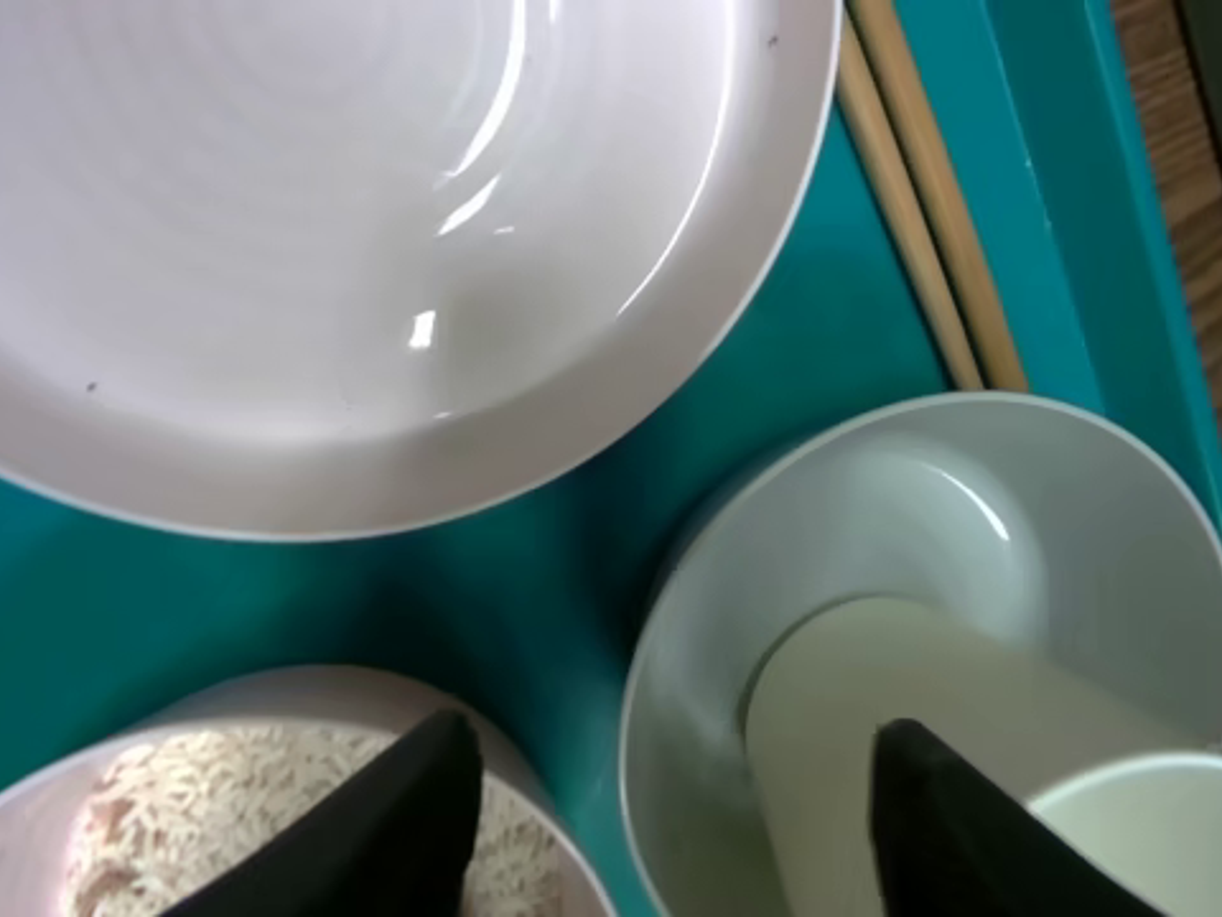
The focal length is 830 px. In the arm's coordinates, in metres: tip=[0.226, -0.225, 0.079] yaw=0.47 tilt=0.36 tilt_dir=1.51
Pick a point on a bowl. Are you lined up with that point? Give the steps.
Bowl: pixel (973, 505)
Going straight down, the gripper lands at: (629, 640)
Error right in the picture ~ 0.083 m
Error up in the picture ~ 0.011 m
Picture right, in the arm's axes = (cos(yaw), sin(yaw)) = (cos(0.47), sin(0.47)) = (0.892, 0.453)
Picture up, in the arm's axes = (-sin(yaw), cos(yaw)) = (-0.453, 0.892)
Move = error right * picture right + error up * picture up = 0.083 * (0.892, 0.453) + 0.011 * (-0.453, 0.892) = (0.069, 0.047) m
Target = tip + move = (0.226, -0.225) + (0.069, 0.047) = (0.295, -0.178) m
Length of the move = sqrt(0.069**2 + 0.047**2) = 0.083 m
Lined up (within 0.02 m)? 0.083 >= 0.02, so no
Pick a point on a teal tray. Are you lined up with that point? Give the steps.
Teal tray: pixel (52, 615)
Going straight down, the gripper lands at: (629, 640)
Error right in the picture ~ -0.107 m
Error up in the picture ~ -0.007 m (measured in the arm's xy plane; from this camera angle, the point appears above the landing spot)
Picture right, in the arm's axes = (cos(yaw), sin(yaw)) = (cos(0.47), sin(0.47)) = (0.892, 0.453)
Picture up, in the arm's axes = (-sin(yaw), cos(yaw)) = (-0.453, 0.892)
Move = error right * picture right + error up * picture up = -0.107 * (0.892, 0.453) + (-0.007) * (-0.453, 0.892) = (-0.092, -0.055) m
Target = tip + move = (0.226, -0.225) + (-0.092, -0.055) = (0.134, -0.280) m
Length of the move = sqrt((-0.092)**2 + (-0.055)**2) = 0.107 m
Lined up (within 0.02 m)? 0.107 >= 0.02, so no
